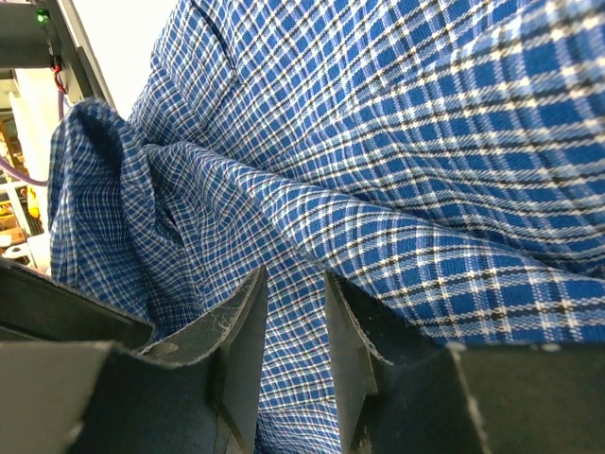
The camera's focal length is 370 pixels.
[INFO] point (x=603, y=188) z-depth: 7.1 cm
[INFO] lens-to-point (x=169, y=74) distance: 19.1 cm
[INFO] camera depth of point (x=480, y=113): 8.0 cm
